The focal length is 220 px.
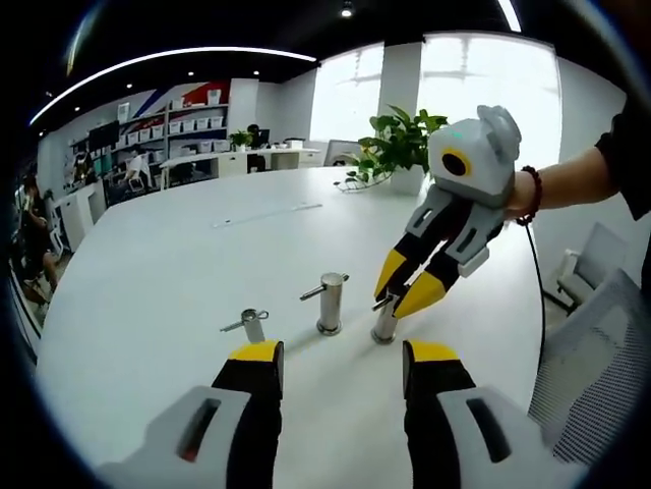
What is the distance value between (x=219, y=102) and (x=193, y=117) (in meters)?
0.742

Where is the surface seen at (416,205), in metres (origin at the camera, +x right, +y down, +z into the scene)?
(0.268, -0.146, 0.693)

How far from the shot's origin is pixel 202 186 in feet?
2.396

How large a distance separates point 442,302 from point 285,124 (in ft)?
18.862

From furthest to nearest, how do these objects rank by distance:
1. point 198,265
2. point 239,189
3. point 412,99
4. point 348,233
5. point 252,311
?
1. point 412,99
2. point 239,189
3. point 348,233
4. point 198,265
5. point 252,311

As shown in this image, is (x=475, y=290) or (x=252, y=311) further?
(x=475, y=290)

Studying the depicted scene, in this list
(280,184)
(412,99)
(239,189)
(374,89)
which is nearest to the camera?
(239,189)

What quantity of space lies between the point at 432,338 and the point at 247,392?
0.683ft

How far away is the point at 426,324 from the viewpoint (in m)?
0.228

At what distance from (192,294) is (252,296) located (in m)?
0.085

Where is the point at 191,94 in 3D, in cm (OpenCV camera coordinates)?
(-347.4, -363.7, 319.5)

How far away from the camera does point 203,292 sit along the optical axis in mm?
234

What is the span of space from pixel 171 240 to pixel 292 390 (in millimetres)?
375

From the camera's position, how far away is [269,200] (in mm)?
586

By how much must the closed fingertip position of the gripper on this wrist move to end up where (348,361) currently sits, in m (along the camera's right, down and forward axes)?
(0.006, 0.047, 0.066)

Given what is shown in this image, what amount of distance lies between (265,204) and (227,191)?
0.241 meters

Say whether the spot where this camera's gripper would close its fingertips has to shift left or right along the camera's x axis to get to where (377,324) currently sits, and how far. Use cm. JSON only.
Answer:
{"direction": "right", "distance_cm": 3.5}

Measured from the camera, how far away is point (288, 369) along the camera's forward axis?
167 mm

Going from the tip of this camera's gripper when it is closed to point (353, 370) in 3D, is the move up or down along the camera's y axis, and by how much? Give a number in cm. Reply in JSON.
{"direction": "down", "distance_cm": 5.3}

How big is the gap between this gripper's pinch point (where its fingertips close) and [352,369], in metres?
0.078

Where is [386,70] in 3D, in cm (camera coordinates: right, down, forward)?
(69.1, -256.4, 228.0)

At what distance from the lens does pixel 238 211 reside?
494 mm

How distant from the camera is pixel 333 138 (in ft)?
12.002

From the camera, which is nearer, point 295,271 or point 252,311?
point 252,311

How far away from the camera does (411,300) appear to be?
16.7 centimetres

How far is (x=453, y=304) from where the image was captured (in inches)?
10.32

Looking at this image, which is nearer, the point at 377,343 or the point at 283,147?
the point at 377,343
